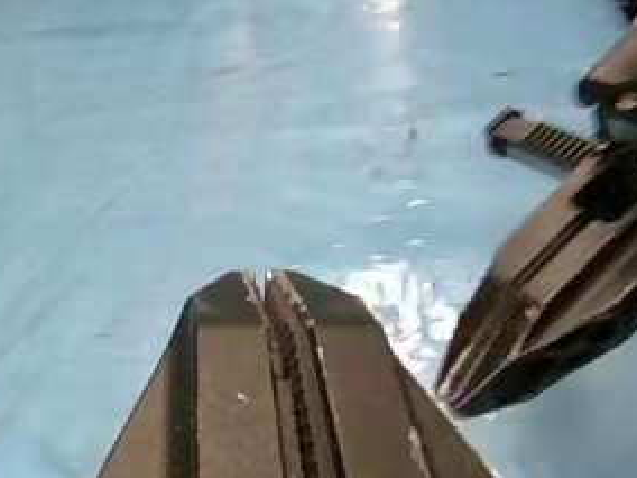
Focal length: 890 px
Q: What distance is pixel [180, 366] from the camera at?
A: about 3.2 in
Q: distance from camera to pixel [380, 254]?
A: about 14.2 in
Q: please estimate depth for pixel [131, 221]
A: about 15.6 in
Q: Pixel [178, 66]: how much farther than pixel [339, 120]?
A: about 2.8 in
Q: Given pixel [472, 405] and pixel [70, 322], return the one closer to the camera.
A: pixel [472, 405]
